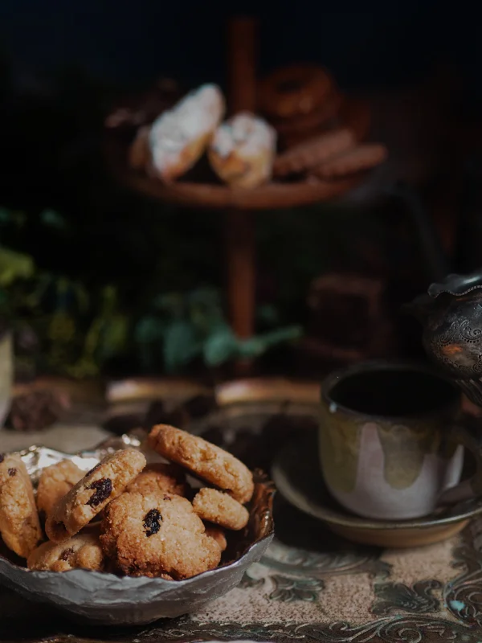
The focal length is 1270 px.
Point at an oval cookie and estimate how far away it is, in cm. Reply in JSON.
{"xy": [203, 460], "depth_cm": 71.3}
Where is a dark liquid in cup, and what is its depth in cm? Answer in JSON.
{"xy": [393, 393], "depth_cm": 81.1}
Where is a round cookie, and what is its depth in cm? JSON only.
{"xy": [157, 537], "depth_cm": 68.7}
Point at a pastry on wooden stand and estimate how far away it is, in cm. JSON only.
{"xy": [179, 134], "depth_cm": 92.4}
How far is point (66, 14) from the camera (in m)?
1.177
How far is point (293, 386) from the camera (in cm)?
99.4
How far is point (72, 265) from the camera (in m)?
1.177
